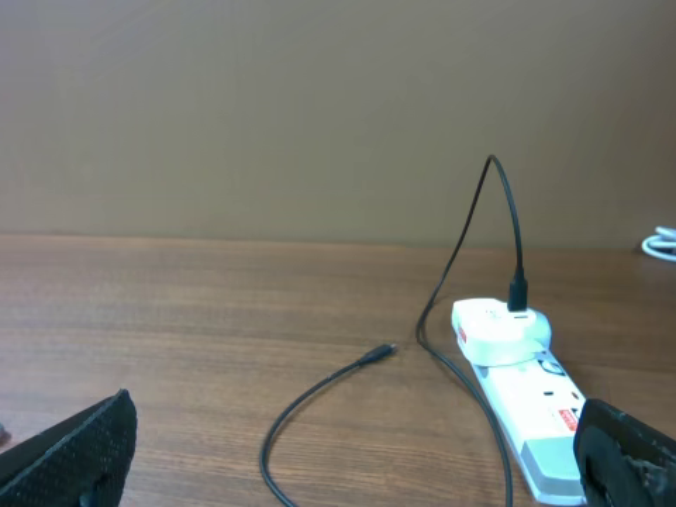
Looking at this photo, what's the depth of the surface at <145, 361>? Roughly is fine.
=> It's roughly 42 centimeters from the lens.
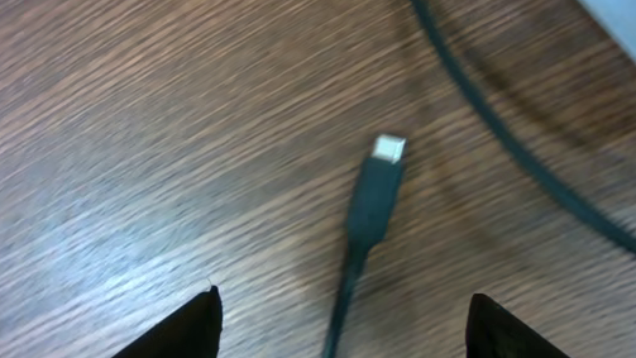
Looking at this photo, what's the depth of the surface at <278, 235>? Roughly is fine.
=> It's roughly 13 centimeters from the lens.
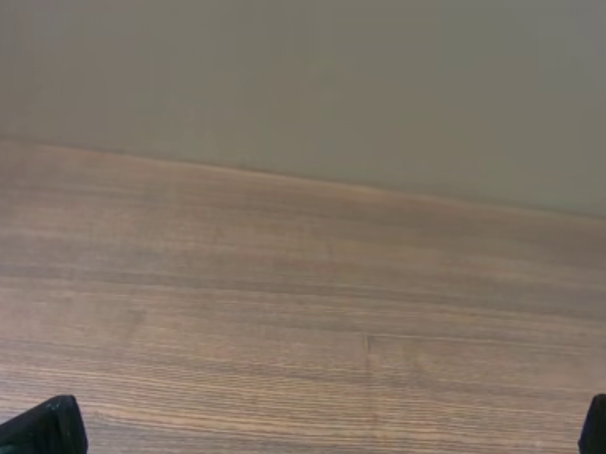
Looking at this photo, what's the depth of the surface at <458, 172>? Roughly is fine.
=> It's roughly 63 centimeters from the lens.
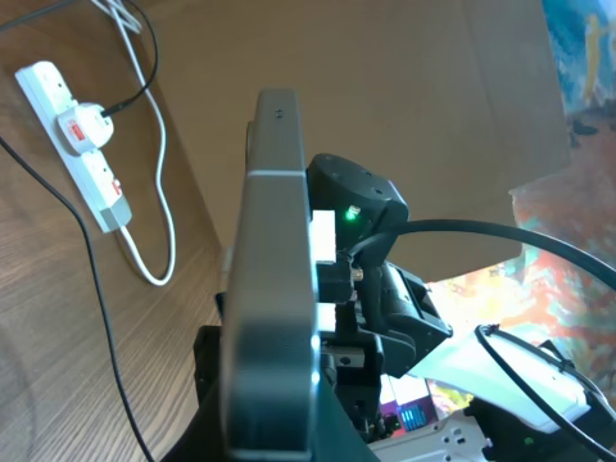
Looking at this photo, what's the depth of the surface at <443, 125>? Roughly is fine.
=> It's roughly 89 centimeters from the lens.
